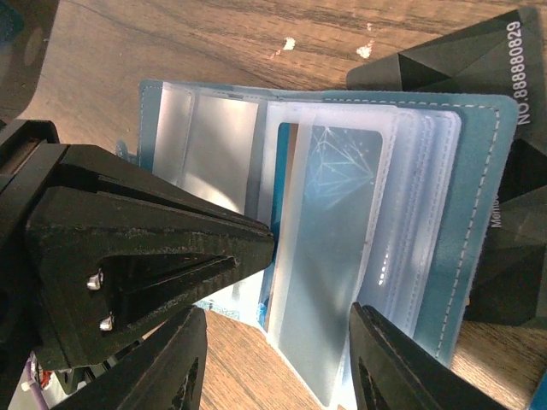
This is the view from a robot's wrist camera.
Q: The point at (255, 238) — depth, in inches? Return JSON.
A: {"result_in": 4.9}
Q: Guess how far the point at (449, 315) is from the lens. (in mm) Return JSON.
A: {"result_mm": 91}
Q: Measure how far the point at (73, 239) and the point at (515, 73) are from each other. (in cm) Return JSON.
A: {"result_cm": 12.6}
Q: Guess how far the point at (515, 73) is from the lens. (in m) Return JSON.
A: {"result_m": 0.088}
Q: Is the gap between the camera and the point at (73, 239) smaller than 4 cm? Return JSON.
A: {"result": false}
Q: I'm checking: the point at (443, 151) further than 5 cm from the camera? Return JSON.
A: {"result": true}
